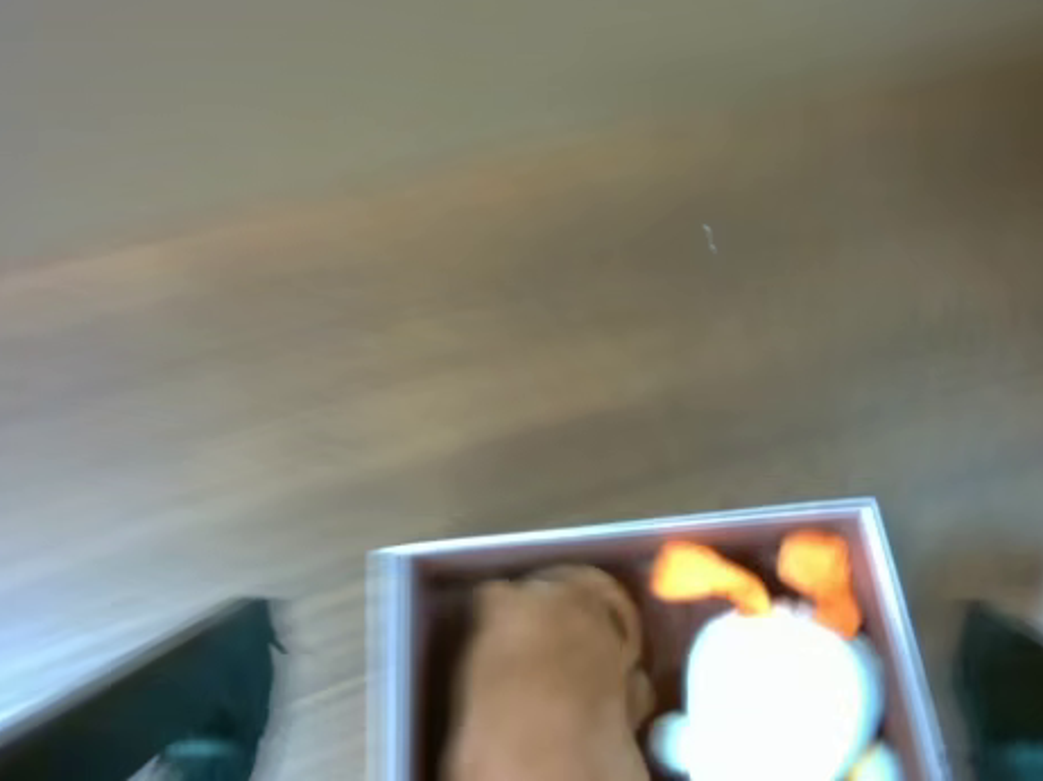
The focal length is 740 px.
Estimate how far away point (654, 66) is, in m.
0.452
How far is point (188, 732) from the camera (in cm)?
7.3
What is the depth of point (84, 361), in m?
0.404
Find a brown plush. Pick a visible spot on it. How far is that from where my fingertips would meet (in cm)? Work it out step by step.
Where the fingertips would meet: at (611, 635), depth ≈ 9.5 cm
Brown plush: at (555, 691), depth ≈ 27.0 cm
Ahead = object depth - fingertip depth = 27.0 - 9.5 = 17.5 cm
Right of the fingertips ≈ -2.3 cm
Down from the fingertips ≈ 8.3 cm
Straight-line distance = sqrt(ahead^2 + right^2 + down^2) = sqrt(17.5^2 + (-2.3)^2 + 8.3^2) = 19.5 cm
